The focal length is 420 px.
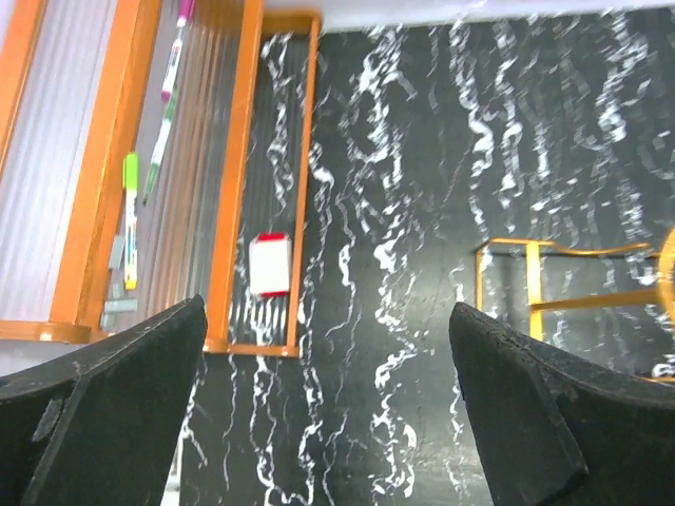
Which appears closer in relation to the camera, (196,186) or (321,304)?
(196,186)

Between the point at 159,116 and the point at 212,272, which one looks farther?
the point at 159,116

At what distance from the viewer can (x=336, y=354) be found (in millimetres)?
512

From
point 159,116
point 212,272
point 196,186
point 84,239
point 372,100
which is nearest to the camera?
point 84,239

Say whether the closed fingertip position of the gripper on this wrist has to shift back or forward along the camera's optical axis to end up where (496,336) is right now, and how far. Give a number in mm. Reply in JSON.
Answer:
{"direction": "back", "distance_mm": 43}

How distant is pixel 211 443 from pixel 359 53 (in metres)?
0.57

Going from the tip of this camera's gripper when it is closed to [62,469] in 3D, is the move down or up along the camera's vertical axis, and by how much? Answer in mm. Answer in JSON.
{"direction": "down", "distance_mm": 19}

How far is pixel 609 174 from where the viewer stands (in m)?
0.53

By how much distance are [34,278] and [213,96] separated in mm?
292

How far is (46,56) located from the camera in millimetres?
322

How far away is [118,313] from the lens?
38.7 cm

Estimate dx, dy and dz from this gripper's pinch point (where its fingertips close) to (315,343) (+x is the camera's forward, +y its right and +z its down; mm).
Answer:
(368, -15, 90)

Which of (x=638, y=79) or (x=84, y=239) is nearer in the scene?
(x=84, y=239)

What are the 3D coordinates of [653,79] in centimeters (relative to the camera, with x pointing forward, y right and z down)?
(54.8, 43.4, -23.6)

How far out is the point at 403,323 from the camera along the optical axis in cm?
51.2

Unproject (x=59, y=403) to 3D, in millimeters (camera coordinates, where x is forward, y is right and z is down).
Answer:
(70, -46, 25)

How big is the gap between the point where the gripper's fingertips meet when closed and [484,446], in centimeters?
6.7

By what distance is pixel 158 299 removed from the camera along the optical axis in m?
0.42

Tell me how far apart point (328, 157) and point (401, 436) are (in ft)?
1.21

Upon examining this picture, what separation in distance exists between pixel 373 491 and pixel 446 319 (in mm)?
218

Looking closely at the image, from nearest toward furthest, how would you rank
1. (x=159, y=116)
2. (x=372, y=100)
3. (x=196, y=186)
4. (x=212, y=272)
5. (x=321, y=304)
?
(x=212, y=272)
(x=159, y=116)
(x=196, y=186)
(x=321, y=304)
(x=372, y=100)

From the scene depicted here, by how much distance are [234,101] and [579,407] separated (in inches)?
16.80

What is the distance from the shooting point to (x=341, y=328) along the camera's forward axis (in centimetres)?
51.8

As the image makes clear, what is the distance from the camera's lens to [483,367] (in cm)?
11.4

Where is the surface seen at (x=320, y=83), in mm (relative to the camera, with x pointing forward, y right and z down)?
(596, -14, -249)

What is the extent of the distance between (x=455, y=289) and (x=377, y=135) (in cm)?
23.3

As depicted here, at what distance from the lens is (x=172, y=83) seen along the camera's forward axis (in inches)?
17.31
